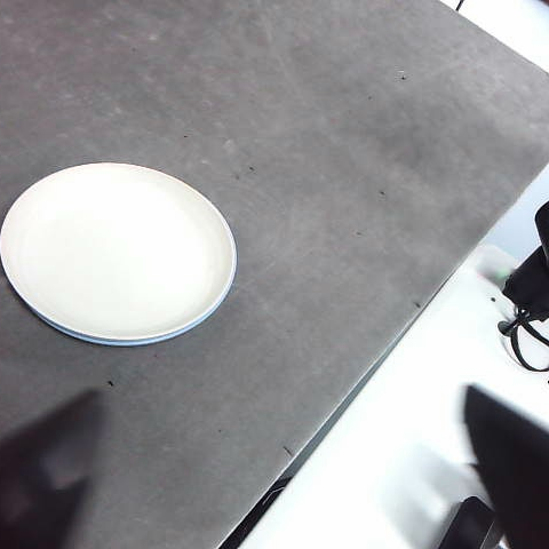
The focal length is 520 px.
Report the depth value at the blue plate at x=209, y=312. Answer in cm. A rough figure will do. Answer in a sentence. Along the camera's viewing axis, the blue plate at x=209, y=312 is 48 centimeters out.
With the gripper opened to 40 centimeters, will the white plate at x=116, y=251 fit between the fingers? Yes
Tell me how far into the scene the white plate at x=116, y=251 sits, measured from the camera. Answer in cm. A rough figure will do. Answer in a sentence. The white plate at x=116, y=251 sits 50 centimeters from the camera.
